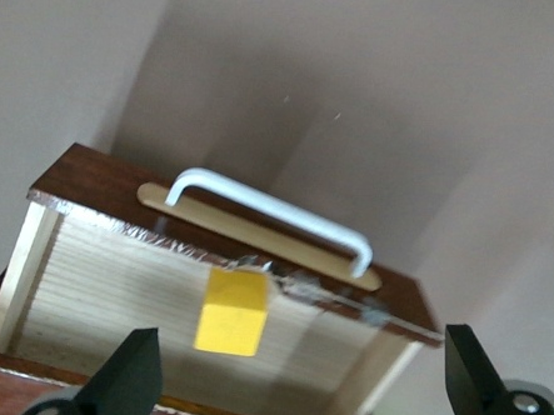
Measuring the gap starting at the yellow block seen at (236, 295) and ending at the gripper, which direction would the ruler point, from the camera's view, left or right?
right
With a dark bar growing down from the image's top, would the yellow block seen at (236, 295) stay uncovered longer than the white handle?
yes
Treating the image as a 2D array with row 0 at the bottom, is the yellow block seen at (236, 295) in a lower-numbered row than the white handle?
yes
